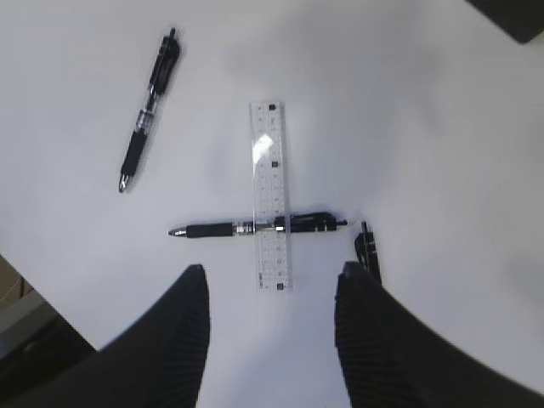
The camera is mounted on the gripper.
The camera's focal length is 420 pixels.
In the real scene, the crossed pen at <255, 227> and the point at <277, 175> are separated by 0.046 m, point to point.
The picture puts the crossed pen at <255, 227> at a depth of 0.342 m.
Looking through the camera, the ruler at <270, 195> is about 0.343 m away.
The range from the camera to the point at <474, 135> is 0.336 m.
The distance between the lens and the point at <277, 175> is 0.344 m.
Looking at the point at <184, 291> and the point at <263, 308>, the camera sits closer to the point at <184, 291>.
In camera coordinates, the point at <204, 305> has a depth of 0.111 m.
